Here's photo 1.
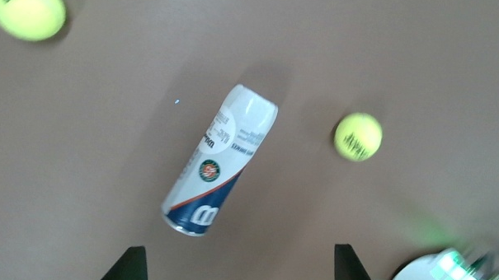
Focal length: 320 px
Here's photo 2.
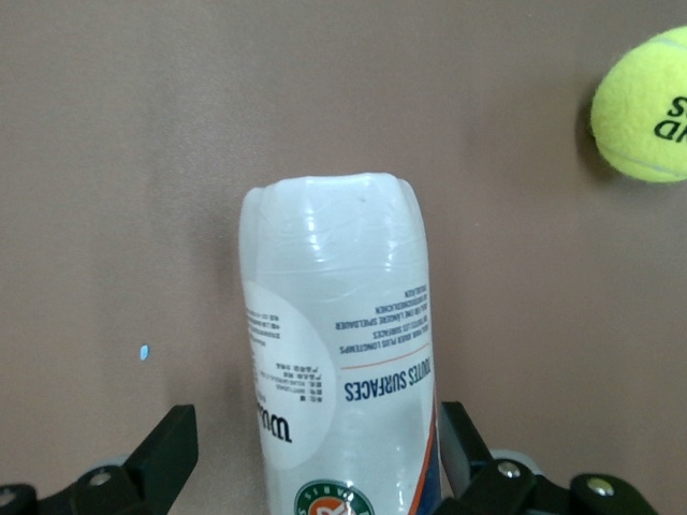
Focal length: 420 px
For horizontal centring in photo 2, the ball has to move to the left.
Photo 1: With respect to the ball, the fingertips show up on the right side of the frame.
